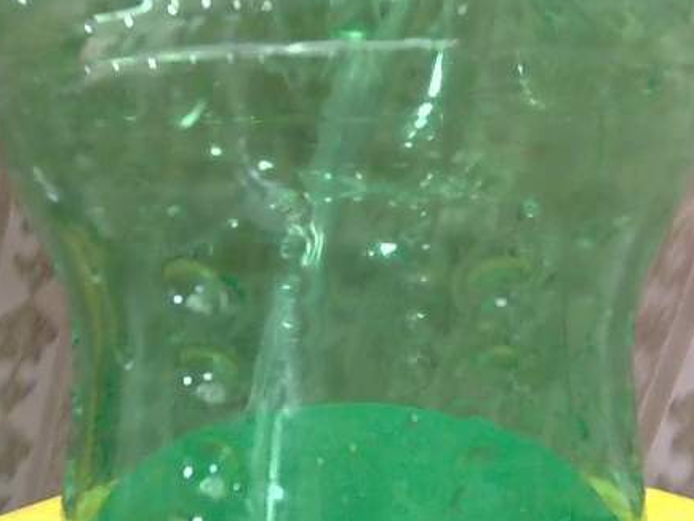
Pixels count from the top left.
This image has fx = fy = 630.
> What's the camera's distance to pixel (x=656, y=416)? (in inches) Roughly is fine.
about 20 inches
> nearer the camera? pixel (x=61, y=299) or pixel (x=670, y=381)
pixel (x=670, y=381)
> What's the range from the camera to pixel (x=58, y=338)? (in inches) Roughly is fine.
about 26 inches
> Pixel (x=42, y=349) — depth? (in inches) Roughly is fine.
about 26 inches
